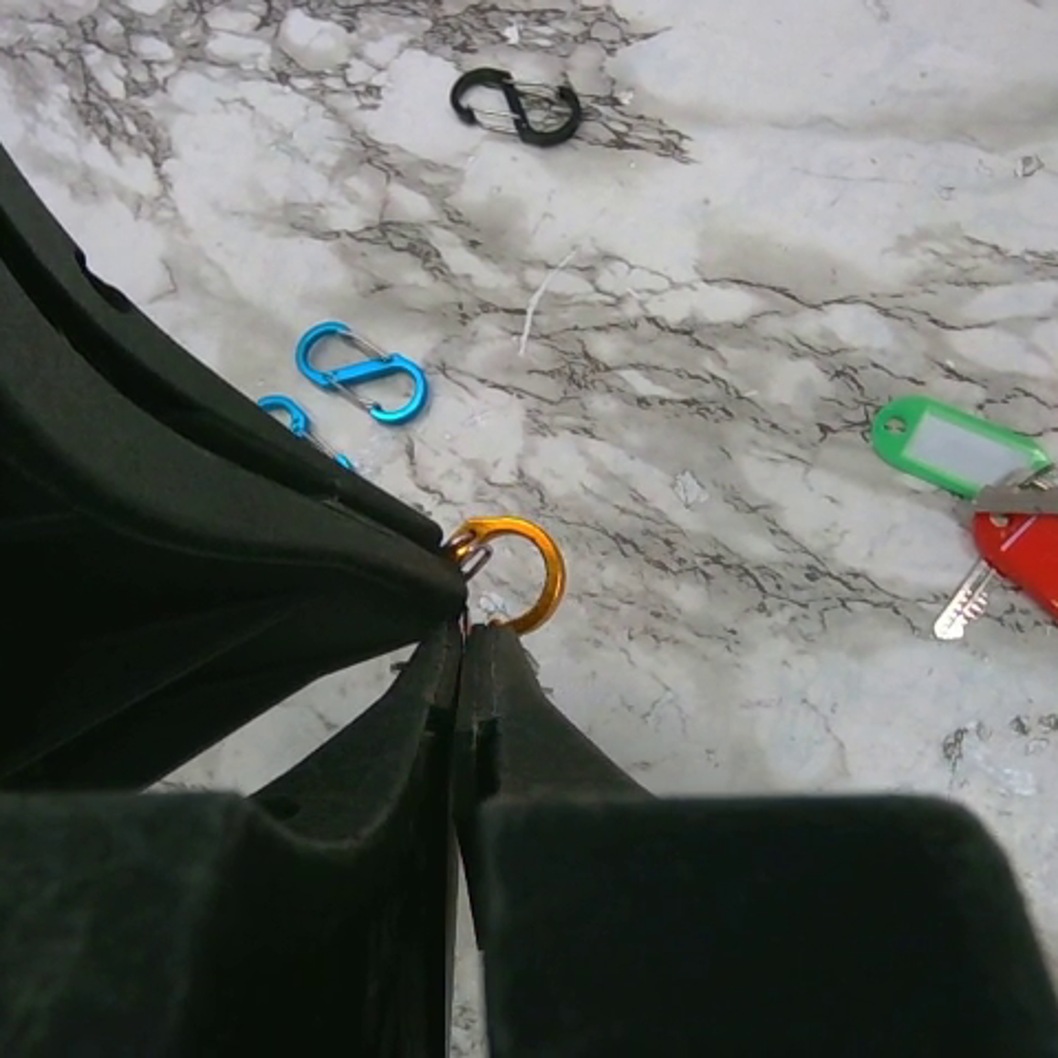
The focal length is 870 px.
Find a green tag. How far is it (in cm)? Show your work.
Pixel: (929, 439)
Endpoints: (876, 420), (1012, 472)
Size in pixels = √((1012 − 876)² + (472 − 420)²) = 146 px
Real size ≈ 3.8 cm
Depth = focal length × real size / size in pixels = 870 × 3.8 / 146 = 22.6 cm
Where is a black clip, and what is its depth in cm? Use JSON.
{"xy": [560, 100], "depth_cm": 30.8}
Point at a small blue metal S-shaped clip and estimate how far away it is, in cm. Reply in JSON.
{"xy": [384, 362], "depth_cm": 28.9}
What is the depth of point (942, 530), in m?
0.239
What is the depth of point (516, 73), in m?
0.317
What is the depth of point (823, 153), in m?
0.280
